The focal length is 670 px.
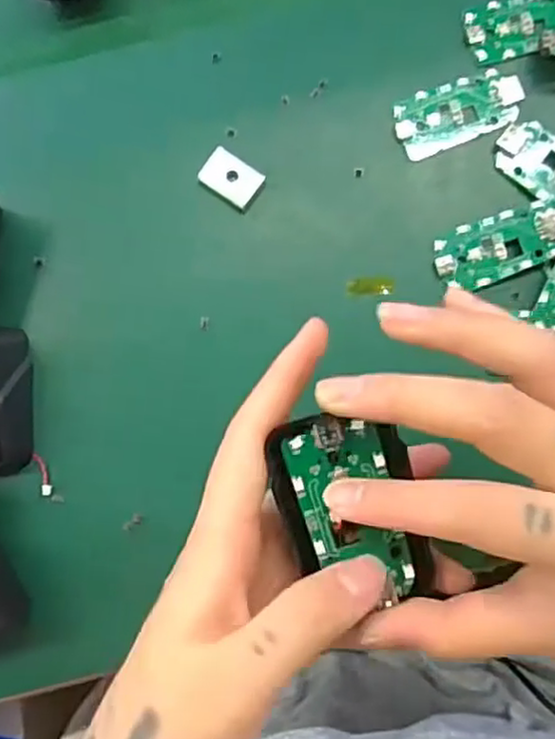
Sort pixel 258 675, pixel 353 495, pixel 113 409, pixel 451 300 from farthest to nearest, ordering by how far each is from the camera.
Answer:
pixel 113 409 → pixel 451 300 → pixel 353 495 → pixel 258 675

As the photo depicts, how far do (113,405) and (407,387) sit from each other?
0.180 m

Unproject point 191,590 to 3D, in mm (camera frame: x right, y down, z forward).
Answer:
(-26, 68, 206)

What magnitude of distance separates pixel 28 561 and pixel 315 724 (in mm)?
171

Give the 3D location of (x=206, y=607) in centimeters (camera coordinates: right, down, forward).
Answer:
(-2.1, 7.2, 20.2)

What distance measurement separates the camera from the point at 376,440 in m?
0.223

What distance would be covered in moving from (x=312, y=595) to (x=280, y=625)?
1.4 centimetres

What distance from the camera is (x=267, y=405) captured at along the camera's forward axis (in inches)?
8.73

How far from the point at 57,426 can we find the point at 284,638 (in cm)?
18.1

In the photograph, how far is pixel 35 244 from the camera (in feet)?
1.112

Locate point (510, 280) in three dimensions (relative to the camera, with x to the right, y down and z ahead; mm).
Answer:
(115, -44, 331)

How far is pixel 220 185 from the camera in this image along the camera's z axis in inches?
13.13

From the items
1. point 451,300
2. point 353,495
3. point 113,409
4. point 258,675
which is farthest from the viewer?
point 113,409

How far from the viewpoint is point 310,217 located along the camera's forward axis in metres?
0.340

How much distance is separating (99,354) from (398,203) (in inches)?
6.54

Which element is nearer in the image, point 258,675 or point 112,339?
point 258,675

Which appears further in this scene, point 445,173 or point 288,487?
point 445,173

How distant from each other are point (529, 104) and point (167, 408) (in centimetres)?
23.6

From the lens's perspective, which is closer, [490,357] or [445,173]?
[490,357]

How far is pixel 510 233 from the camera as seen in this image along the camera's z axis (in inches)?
12.96

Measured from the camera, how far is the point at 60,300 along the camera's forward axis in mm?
335

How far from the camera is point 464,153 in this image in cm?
33.9

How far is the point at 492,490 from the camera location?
0.634 feet
